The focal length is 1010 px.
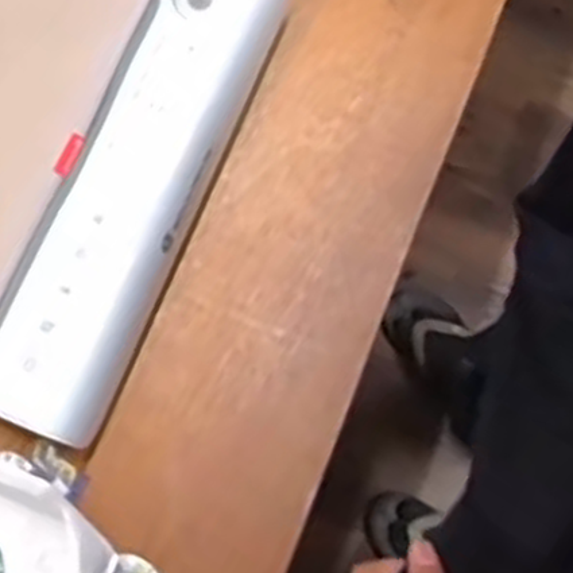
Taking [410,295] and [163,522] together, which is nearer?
[163,522]

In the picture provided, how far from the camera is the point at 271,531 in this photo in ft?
2.71

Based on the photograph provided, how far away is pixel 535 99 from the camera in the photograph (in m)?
1.69

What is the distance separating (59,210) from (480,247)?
105.6 cm

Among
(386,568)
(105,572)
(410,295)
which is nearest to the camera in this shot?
(386,568)

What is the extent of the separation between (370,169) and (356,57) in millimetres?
107

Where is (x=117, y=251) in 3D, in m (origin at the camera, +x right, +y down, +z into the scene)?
(-0.132, -0.028, 0.787)

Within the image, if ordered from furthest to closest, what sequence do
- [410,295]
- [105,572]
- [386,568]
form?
[410,295], [105,572], [386,568]

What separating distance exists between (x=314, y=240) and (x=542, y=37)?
3.427 ft

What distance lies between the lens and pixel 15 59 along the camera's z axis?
0.77 metres

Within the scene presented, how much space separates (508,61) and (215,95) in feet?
3.26

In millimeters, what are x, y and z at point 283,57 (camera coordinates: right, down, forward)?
(-3, -207, 897)

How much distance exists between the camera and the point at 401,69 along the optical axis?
89.8cm

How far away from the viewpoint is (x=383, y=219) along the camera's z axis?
0.87 meters

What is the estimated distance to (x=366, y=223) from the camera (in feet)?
2.84

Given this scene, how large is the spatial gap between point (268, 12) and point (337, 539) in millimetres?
994

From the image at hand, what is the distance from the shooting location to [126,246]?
0.79m

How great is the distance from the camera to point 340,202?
0.87 meters

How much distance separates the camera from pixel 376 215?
869 mm

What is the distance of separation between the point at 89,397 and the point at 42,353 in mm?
49

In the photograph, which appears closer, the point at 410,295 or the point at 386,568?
the point at 386,568

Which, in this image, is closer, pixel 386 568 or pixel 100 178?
pixel 386 568

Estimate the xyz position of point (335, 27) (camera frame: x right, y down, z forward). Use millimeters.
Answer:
(44, -235, 906)
